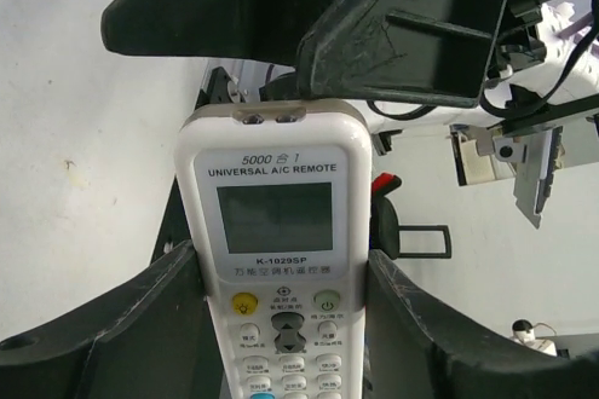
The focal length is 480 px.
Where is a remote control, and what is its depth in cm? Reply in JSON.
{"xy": [275, 174], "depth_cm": 11.6}
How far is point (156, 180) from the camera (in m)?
0.437
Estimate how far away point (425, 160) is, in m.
2.914
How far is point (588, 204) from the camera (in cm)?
245.8
